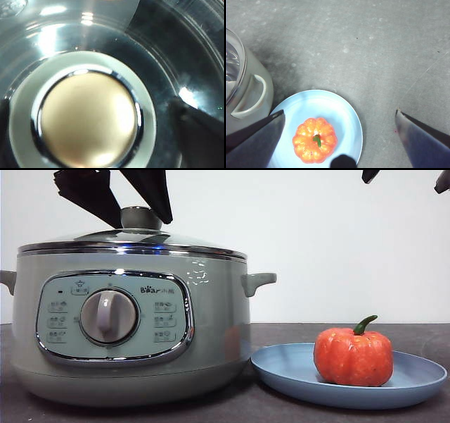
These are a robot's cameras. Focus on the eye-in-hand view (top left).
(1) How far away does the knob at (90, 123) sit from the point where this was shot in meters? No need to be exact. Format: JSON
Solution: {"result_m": 0.12}
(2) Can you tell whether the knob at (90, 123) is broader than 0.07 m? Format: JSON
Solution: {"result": false}
